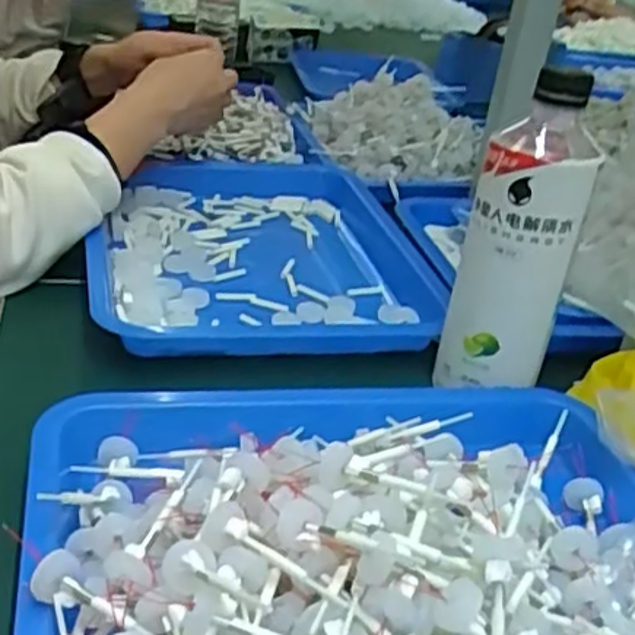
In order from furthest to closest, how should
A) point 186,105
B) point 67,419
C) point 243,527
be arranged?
point 186,105 > point 67,419 > point 243,527

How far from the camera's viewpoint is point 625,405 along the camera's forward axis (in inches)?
19.16

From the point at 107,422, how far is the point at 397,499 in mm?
178

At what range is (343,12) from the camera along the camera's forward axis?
6.305 ft

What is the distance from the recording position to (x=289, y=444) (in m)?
0.401

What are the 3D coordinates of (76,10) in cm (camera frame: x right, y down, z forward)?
(-44.3, -56.3, 158.5)

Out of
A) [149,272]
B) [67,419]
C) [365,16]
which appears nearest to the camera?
[67,419]

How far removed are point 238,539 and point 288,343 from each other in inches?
10.22

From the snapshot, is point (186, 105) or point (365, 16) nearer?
point (186, 105)

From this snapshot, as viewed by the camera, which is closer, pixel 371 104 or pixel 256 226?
pixel 256 226

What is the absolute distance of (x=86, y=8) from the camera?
157.4 centimetres

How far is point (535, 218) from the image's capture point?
0.501m

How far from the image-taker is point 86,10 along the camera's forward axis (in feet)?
5.179

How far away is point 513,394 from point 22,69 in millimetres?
705

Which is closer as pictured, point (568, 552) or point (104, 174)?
point (568, 552)

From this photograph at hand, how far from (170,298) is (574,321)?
29.6 centimetres

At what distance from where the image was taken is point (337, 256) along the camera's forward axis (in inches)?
30.10

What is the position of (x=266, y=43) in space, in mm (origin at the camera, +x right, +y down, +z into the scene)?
(-84, -450, 1424)

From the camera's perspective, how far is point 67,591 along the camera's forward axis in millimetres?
337

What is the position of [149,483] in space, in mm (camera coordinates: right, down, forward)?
(-88, 87, 444)

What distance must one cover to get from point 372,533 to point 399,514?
1.12 inches

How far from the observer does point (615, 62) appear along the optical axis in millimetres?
1605

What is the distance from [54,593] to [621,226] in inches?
20.42
